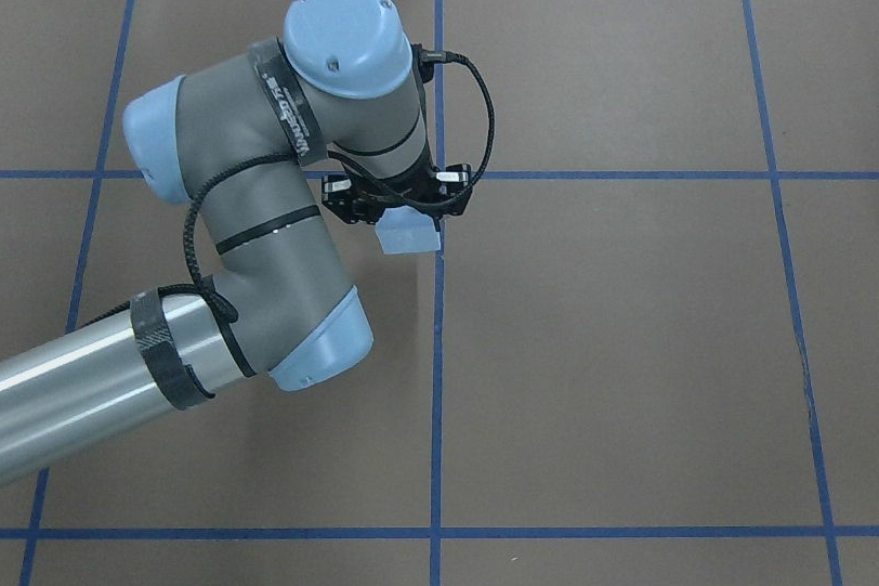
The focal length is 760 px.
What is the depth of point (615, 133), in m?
0.924
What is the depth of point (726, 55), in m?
0.971
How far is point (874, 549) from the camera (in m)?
0.758
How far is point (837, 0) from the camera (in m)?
0.990
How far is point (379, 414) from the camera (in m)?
0.797
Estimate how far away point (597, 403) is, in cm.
80.3
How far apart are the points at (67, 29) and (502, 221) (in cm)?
61.2
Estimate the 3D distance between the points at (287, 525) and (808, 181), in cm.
70.3
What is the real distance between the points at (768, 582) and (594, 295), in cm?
33.3
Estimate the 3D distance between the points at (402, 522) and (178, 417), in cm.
25.9
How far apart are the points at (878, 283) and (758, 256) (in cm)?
13.7
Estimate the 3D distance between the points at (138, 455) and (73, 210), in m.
0.299
